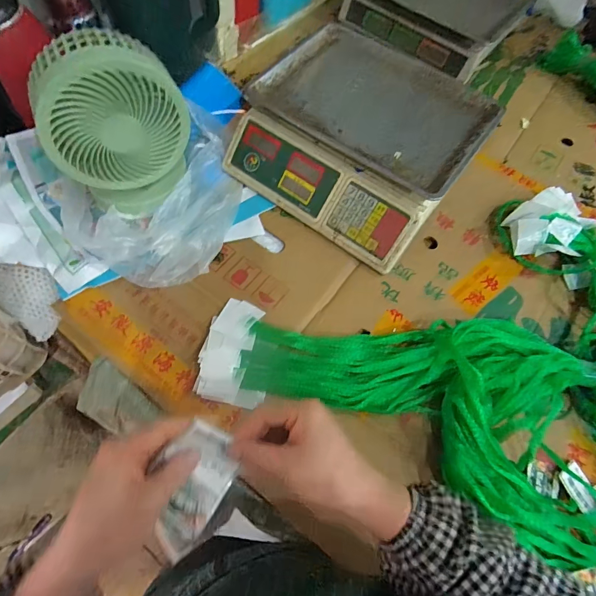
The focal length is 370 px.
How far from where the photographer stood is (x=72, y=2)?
1.697 ft

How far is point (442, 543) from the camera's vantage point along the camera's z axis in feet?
0.892

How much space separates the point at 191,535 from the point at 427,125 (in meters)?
0.589

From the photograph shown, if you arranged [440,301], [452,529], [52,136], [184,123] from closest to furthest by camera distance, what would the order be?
[452,529] < [52,136] < [184,123] < [440,301]

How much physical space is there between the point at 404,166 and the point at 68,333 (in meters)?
0.517

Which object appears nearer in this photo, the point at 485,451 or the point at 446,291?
the point at 485,451

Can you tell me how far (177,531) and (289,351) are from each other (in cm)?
23.2

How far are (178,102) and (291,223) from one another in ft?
0.761

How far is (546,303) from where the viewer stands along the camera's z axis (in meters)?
0.564

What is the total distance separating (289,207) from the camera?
0.592m

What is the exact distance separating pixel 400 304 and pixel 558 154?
1.516 feet

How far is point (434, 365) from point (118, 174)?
1.608 feet

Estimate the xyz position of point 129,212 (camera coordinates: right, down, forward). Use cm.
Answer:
(-25.9, -13.2, 56.1)

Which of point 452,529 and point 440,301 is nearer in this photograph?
point 452,529

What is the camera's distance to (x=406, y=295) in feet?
1.824

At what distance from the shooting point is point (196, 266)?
0.530m

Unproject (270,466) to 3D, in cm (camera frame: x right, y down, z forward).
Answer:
(-2.2, 13.2, 29.6)

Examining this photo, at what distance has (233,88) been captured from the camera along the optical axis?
0.624 meters

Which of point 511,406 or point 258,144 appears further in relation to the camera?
point 258,144

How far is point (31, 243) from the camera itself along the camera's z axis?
1.761 ft

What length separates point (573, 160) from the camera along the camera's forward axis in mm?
694

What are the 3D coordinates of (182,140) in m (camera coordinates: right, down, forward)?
(-0.162, -0.219, 0.506)

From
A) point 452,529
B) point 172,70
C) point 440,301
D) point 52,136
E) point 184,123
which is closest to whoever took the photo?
point 452,529
